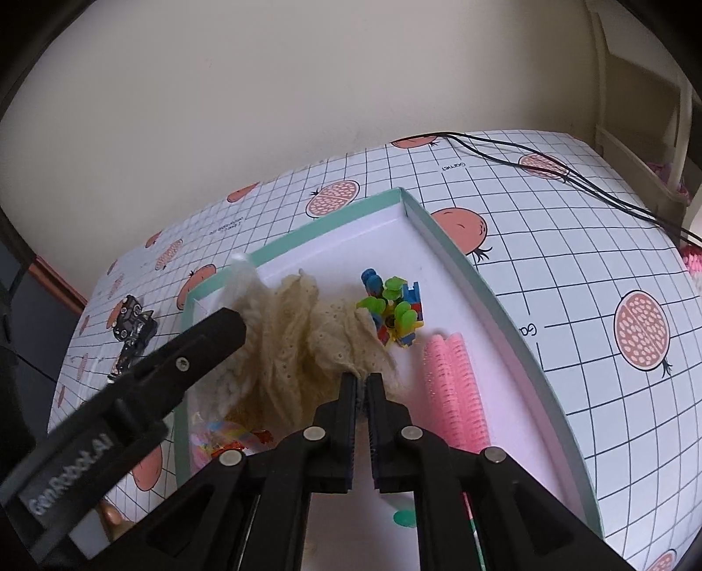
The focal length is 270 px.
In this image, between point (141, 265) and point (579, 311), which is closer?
point (579, 311)

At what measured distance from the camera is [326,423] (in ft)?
0.272

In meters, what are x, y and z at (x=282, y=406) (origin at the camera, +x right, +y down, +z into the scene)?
(-0.035, 0.045, 0.118)

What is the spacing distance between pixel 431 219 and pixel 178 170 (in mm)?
501

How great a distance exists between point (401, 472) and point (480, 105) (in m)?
0.453

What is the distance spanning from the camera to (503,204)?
0.685ft

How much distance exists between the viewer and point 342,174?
12.62 inches

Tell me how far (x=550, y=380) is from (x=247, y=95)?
0.502 meters

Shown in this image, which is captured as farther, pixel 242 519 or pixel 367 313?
pixel 367 313

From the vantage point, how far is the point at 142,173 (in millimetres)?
391

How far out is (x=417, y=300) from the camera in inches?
5.67

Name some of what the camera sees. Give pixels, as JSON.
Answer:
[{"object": "lace cloth", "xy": [303, 343]}]

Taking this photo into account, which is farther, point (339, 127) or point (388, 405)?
point (339, 127)

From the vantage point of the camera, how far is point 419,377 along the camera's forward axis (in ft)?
0.500

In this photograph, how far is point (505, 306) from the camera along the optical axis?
161mm

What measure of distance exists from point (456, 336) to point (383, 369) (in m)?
0.044

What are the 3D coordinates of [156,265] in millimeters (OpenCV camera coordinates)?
(-366, -82, 391)

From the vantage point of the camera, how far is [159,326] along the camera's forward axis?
28.1cm
